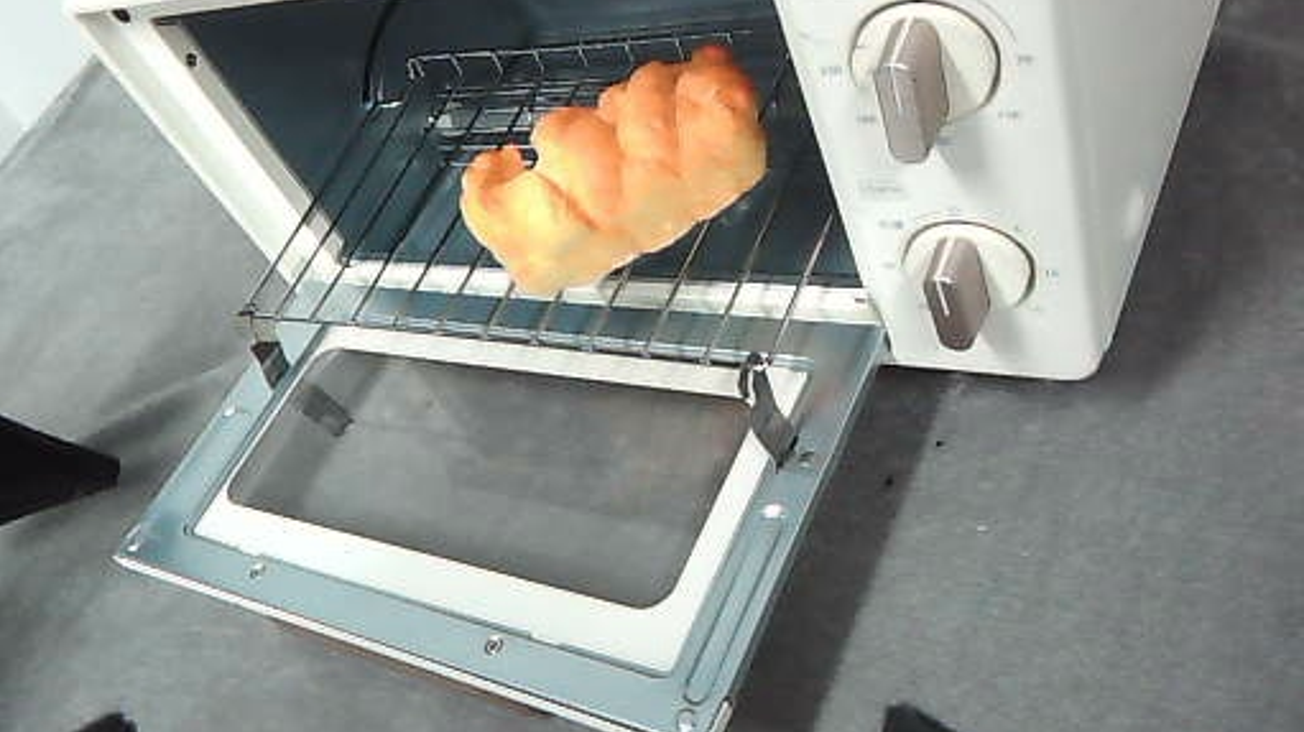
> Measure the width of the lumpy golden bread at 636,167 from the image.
Best guess: 5.4 centimetres.
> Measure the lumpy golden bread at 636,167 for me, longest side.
Best guess, 10.1 centimetres.
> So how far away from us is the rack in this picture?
54.5 centimetres from the camera.
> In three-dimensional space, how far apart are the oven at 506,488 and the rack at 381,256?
Best guess: 13.7 centimetres.
